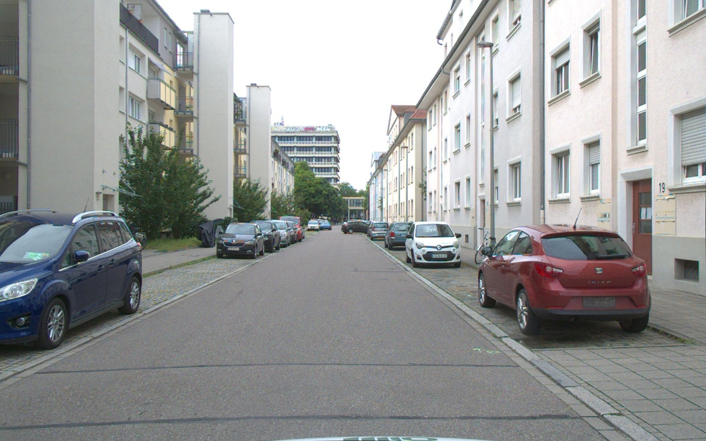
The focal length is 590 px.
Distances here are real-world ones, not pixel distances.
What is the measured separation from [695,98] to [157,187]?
2508cm

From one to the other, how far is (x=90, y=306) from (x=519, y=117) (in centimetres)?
1679

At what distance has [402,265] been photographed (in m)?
20.9

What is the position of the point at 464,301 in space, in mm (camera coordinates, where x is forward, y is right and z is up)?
(11088, 1976, -1507)

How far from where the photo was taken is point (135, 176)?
28.8m

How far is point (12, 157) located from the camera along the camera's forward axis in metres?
20.6

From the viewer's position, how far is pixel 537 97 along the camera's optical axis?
19.9m

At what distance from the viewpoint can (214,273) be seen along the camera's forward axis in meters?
18.0

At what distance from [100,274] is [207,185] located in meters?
36.6

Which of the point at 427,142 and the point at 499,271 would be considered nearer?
the point at 499,271

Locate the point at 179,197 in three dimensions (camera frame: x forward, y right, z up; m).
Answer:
(31.41, -9.47, 0.98)

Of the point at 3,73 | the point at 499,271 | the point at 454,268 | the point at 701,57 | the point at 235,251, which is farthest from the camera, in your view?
the point at 235,251

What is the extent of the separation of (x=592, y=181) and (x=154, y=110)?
1310 inches

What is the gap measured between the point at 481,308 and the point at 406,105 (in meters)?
69.0

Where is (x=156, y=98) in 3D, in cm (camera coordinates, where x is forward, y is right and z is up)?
(3842, -1307, 732)

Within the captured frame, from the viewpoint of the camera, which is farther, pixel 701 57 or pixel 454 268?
pixel 454 268

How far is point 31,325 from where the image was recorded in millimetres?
7002

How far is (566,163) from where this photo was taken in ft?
61.6

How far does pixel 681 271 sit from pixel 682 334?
4.93 m

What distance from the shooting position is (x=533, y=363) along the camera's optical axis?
250 inches

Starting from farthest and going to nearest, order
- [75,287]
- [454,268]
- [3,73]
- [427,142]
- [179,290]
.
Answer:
1. [427,142]
2. [3,73]
3. [454,268]
4. [179,290]
5. [75,287]

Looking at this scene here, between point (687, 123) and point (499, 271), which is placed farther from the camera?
point (687, 123)

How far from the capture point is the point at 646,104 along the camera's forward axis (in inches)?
537
